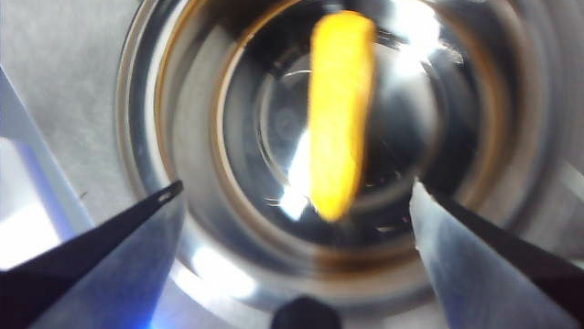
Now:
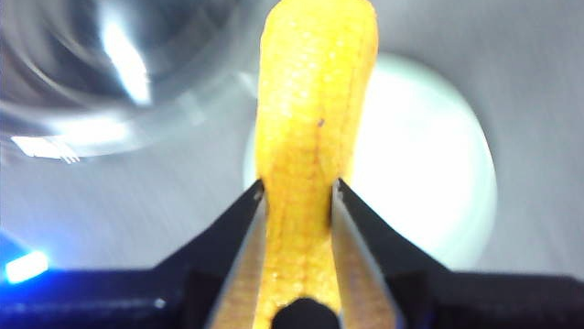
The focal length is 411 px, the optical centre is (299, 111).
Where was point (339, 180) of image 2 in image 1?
moved
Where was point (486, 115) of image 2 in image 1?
out of view
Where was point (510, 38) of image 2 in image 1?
out of view
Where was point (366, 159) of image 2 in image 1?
out of view
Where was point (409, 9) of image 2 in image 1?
out of view
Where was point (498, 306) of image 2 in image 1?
on the gripper
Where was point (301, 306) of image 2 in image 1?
moved
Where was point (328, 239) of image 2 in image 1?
moved
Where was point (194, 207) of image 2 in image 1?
out of view
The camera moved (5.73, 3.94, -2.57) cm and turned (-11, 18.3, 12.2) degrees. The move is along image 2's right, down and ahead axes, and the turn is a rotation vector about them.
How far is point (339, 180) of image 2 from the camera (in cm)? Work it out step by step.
In image 1: it moved, so can't triangulate
Estimated depth: about 12.7 cm
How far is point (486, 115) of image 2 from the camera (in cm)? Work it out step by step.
In image 1: out of view, so can't triangulate
Estimated depth: about 36.7 cm
